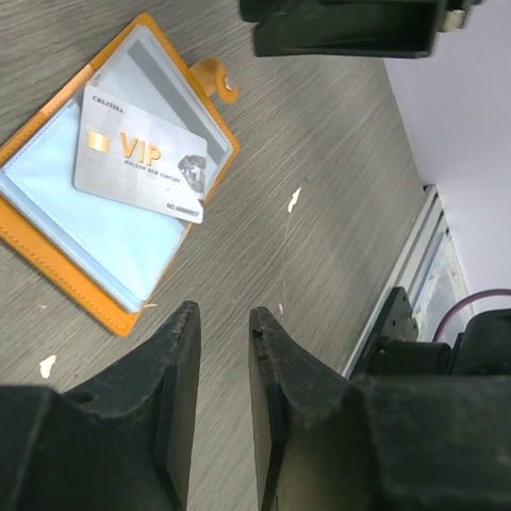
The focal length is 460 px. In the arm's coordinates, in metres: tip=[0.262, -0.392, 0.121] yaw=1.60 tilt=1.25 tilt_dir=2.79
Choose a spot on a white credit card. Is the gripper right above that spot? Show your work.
White credit card: at (141, 154)
Going straight down, the gripper lands at: (61, 326)
Error right in the image ≈ 0.030 m
Error up in the image ≈ 0.092 m
Image right, in the arm's axes = (cos(yaw), sin(yaw)) = (cos(1.60), sin(1.60)) = (-0.029, 1.000)
Image up, in the arm's axes = (-sin(yaw), cos(yaw)) = (-1.000, -0.029)
Move = error right × image right + error up × image up = 0.030 × (-0.029, 1.000) + 0.092 × (-1.000, -0.029) = (-0.093, 0.027) m
Target = tip + move = (0.262, -0.392) + (-0.093, 0.027) = (0.169, -0.365) m
Length of the move = √((-0.093)² + 0.027²) = 0.097 m
Lined up (within 0.02 m)? 0.097 ≥ 0.02, so no
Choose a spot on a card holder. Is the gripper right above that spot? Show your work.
Card holder: at (109, 286)
Going straight down, the gripper lands at: (61, 326)
Error right in the image ≈ 0.019 m
Error up in the image ≈ 0.020 m
Image right, in the arm's axes = (cos(yaw), sin(yaw)) = (cos(1.60), sin(1.60)) = (-0.029, 1.000)
Image up, in the arm's axes = (-sin(yaw), cos(yaw)) = (-1.000, -0.029)
Move = error right × image right + error up × image up = 0.019 × (-0.029, 1.000) + 0.020 × (-1.000, -0.029) = (-0.021, 0.018) m
Target = tip + move = (0.262, -0.392) + (-0.021, 0.018) = (0.241, -0.374) m
Length of the move = √((-0.021)² + 0.018²) = 0.028 m
Lined up (within 0.02 m)? 0.028 ≥ 0.02, so no
